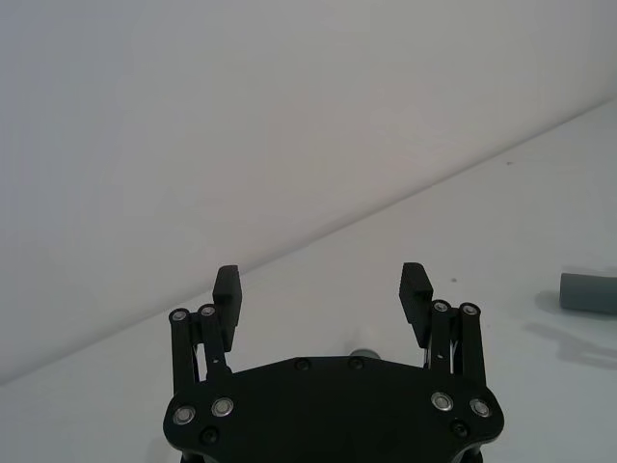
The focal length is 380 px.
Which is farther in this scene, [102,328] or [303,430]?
[102,328]

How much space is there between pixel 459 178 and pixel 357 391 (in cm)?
50.5

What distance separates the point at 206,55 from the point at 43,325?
29.6 centimetres

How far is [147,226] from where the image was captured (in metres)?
0.373

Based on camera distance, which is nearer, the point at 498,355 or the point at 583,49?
the point at 498,355

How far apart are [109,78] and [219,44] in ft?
0.321

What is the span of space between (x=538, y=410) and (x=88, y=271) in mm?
388

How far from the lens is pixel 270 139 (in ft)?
1.307

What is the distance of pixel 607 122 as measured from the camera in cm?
67.2

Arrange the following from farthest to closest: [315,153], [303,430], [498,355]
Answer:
[315,153] > [498,355] > [303,430]

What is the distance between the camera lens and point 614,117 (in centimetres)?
69.3

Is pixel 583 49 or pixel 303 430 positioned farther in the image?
pixel 583 49

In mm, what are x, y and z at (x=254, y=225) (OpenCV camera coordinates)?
(-61, -9, 433)

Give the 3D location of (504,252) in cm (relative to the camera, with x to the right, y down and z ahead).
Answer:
(20.4, 2.0, 39.0)

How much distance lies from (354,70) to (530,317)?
0.301m

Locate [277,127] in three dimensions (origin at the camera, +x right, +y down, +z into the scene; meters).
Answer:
(-0.032, -0.110, 0.397)

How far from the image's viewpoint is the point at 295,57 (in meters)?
0.376

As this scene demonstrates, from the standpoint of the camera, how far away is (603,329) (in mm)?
294

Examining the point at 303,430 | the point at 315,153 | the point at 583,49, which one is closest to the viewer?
the point at 303,430

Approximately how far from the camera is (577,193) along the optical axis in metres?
0.469

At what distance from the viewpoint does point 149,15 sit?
30.3 cm

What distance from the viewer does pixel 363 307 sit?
352 mm

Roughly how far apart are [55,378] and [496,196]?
52.6 centimetres
